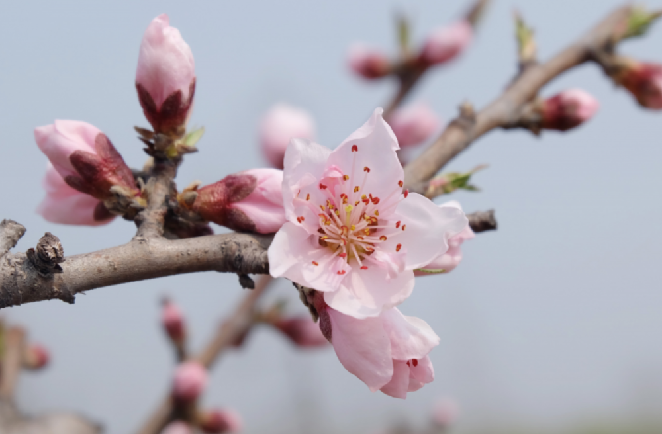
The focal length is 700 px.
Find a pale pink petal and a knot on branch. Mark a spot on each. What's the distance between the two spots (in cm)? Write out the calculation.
Pale pink petal: pixel (370, 292), depth ~ 10.5 cm
Knot on branch: pixel (47, 255), depth ~ 9.8 cm
Difference in the image plane ~ 4.6 cm
Depth difference = 10.5 - 9.8 = 0.7 cm
Total distance = sqrt(difference in the image plane**2 + depth difference**2) = sqrt(4.6**2 + 0.7**2) = 4.7 cm
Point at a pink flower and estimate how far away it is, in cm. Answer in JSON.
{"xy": [357, 221], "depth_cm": 12.0}
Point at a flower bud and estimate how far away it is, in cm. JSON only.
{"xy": [165, 77], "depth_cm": 12.5}
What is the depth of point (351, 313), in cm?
10.0
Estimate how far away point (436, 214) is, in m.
0.11
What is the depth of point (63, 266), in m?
0.10
